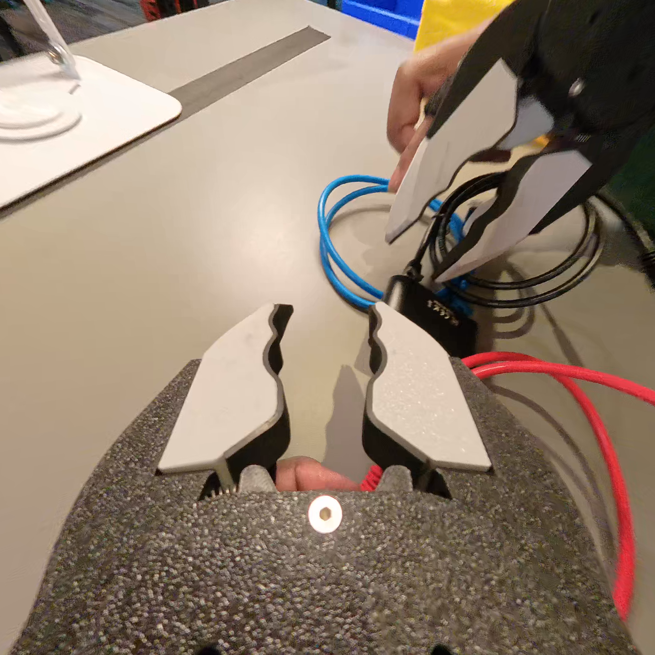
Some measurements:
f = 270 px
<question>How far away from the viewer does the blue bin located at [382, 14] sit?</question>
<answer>approximately 19.8 inches</answer>
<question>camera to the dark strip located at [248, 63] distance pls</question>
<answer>approximately 14.4 inches</answer>
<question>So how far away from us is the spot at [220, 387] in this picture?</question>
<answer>approximately 3.2 inches</answer>
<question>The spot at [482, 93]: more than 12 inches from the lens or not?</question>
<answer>no</answer>
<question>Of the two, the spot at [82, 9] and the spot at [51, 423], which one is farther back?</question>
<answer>the spot at [82, 9]</answer>
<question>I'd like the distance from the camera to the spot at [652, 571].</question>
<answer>approximately 6.0 inches</answer>
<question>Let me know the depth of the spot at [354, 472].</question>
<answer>approximately 6.0 inches</answer>
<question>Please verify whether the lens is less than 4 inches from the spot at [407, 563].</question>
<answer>yes</answer>
